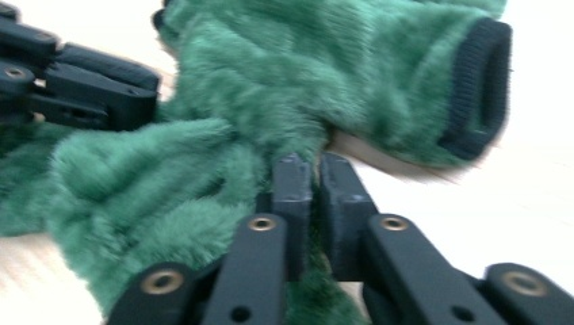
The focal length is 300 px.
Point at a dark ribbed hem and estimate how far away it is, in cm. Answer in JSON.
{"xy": [477, 110], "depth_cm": 10.3}
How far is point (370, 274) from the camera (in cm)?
6.7
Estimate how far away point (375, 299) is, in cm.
6.2
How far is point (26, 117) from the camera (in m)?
0.10
